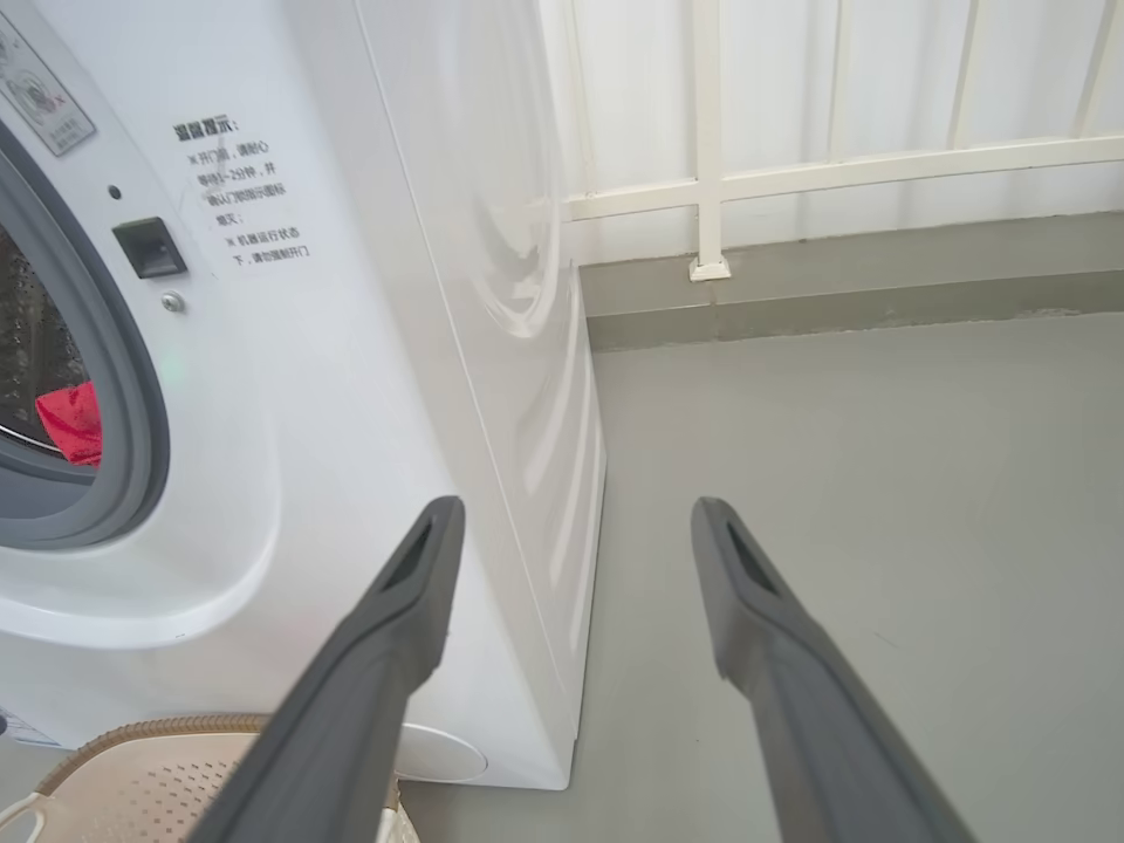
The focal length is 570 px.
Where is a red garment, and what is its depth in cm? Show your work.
Pixel: (68, 405)
Opposite edges: (62, 389), (83, 464)
Size in the image = √((83 - 62)² + (464 - 389)²) = 78 px
True size ≈ 4.8 cm
Depth = focal length × true size / size in the image = 570 × 4.8 / 78 = 35.1 cm
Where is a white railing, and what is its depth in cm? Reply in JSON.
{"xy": [619, 200], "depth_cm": 90.6}
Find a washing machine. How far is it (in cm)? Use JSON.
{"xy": [187, 203], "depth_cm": 18.2}
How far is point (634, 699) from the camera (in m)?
0.494
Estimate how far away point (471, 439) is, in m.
0.267
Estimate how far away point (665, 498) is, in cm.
67.5
